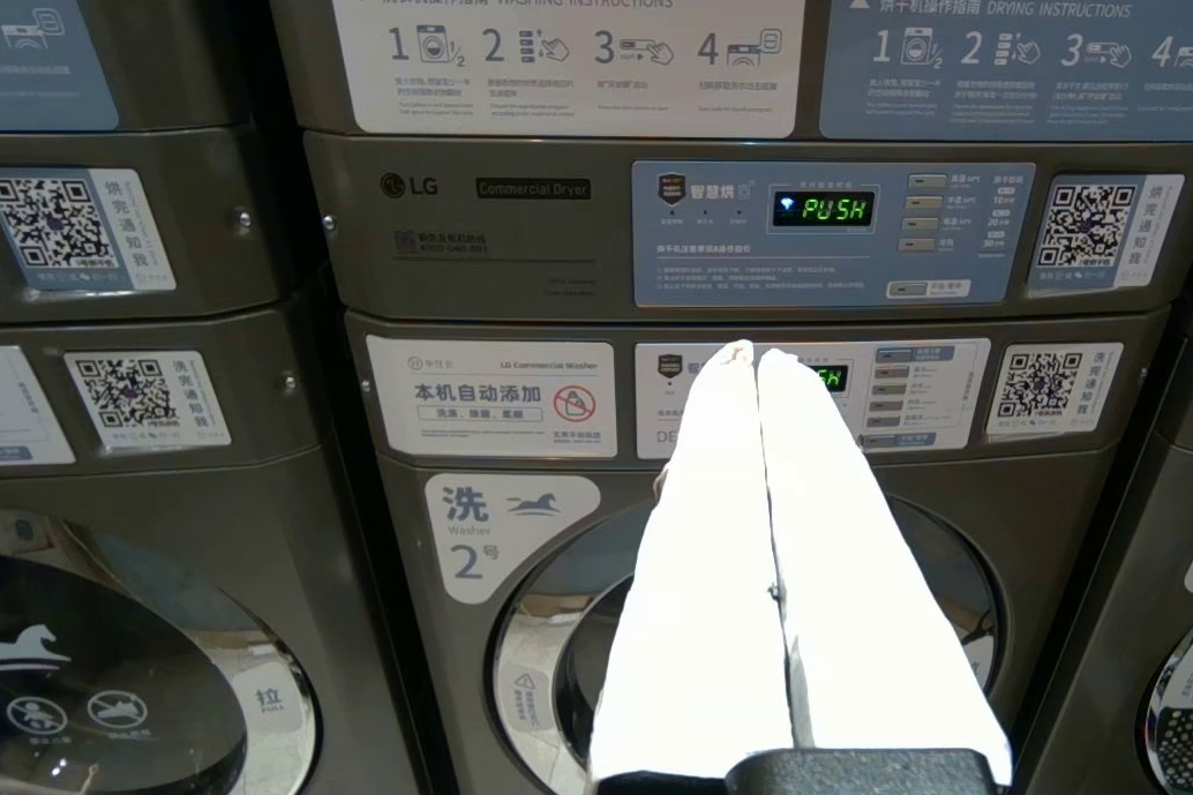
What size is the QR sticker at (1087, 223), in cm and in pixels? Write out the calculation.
Physical size ≈ 6.1 cm
Edge pixels: (1087, 185), (1087, 267)
Size in the image = 267 - 185 = 82 px
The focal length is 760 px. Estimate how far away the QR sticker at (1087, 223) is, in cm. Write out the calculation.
Depth = focal length * physical size / size in the image = 760 * 6.1 / 82 = 56.5 cm
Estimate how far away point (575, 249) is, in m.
0.534
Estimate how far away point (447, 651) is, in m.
0.757
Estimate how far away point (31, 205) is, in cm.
50.9
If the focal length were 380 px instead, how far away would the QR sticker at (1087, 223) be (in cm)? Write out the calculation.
Depth = focal length * physical size / size in the image = 380 * 6.1 / 82 = 28.3 cm
